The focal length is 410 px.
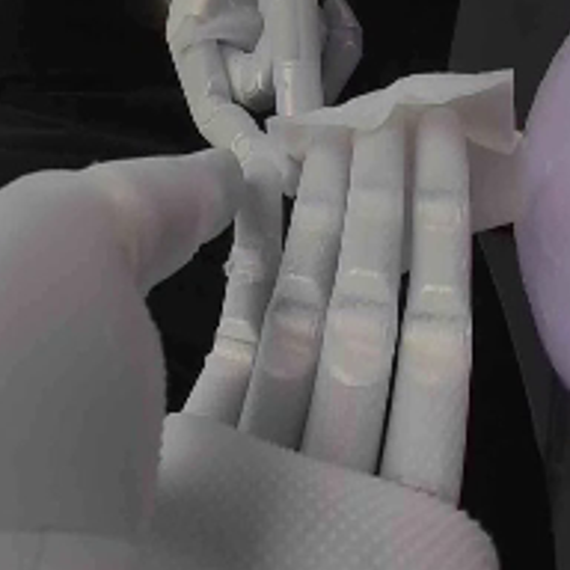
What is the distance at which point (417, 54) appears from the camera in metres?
0.991

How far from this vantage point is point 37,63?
1160 mm

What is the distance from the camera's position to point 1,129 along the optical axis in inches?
44.92

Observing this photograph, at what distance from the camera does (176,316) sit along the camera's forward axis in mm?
795

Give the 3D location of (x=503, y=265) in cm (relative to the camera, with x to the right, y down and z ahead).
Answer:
(23.8, -1.2, 41.9)

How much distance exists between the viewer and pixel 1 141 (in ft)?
3.602

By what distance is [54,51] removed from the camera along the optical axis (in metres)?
1.125

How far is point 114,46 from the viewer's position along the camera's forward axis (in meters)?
1.093

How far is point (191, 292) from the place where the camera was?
2.727ft

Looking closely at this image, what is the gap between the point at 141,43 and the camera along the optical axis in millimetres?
1081
